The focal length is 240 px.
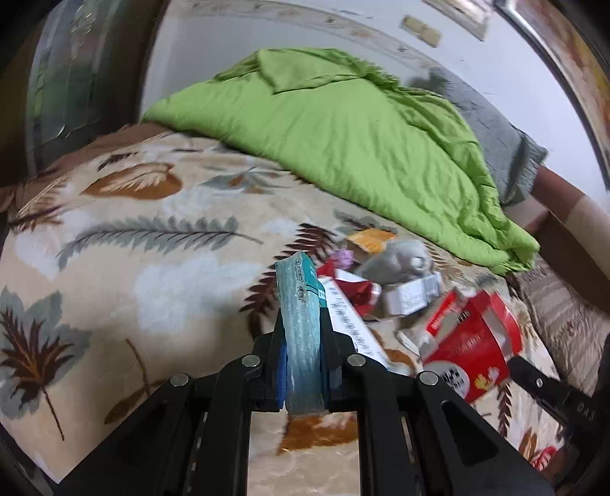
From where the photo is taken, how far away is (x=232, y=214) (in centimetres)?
29.1

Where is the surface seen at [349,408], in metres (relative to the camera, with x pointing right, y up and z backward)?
(0.014, -0.049, -0.063)

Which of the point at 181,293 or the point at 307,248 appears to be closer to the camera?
the point at 181,293

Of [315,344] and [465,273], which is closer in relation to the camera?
[315,344]

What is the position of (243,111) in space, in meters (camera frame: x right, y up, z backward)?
(-0.140, 0.329, -0.455)

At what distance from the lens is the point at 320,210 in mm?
421

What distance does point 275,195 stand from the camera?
0.380 m

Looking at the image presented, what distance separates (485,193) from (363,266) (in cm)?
64.7

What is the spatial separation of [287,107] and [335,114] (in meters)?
0.118

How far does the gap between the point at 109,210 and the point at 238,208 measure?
178mm

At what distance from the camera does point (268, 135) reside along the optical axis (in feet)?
1.538

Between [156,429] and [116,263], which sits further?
[116,263]

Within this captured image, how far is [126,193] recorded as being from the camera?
0.247 metres

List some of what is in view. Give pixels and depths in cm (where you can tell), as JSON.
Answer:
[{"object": "grey pillow", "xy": [492, 126]}, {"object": "teal tissue packet", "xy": [300, 313], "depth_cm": 9.4}]

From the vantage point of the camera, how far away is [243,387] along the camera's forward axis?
0.206 feet

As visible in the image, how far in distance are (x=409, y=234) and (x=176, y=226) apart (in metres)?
0.471

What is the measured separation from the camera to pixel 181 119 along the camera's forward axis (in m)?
0.441

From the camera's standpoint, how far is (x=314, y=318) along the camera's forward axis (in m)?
0.094
